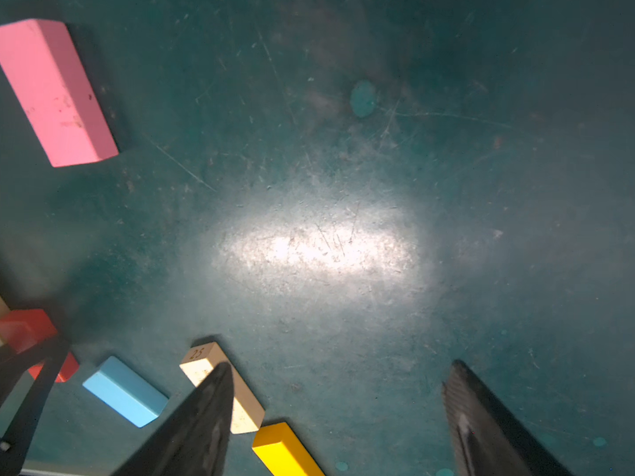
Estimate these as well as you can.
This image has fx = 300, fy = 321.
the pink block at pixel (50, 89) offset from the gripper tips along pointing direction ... 8.6 cm
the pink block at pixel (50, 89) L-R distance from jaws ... 13.4 cm to the left
